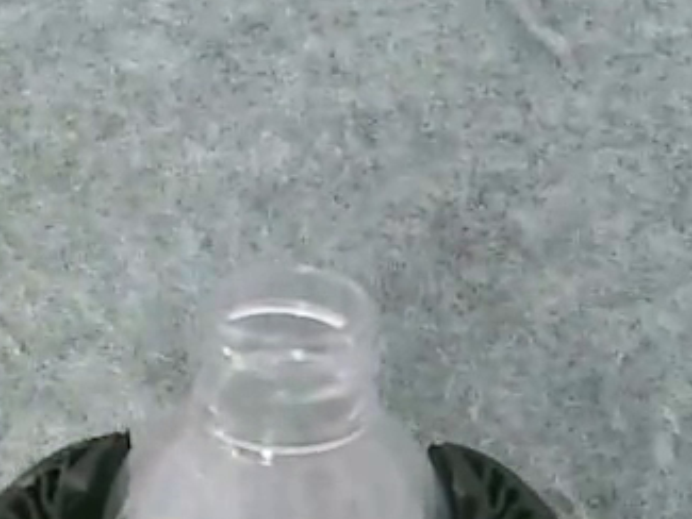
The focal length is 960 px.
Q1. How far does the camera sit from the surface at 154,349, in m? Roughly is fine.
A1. Its depth is about 0.23m.

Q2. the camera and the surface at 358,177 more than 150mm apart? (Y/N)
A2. Y

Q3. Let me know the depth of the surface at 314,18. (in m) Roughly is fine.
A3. The camera is 0.27m from the surface at 314,18.

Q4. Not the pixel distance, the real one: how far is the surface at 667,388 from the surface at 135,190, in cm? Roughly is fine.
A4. Around 14cm.

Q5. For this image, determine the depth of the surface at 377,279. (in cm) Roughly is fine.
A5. I'd say 24cm.

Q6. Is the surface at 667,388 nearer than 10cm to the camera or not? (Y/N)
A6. N

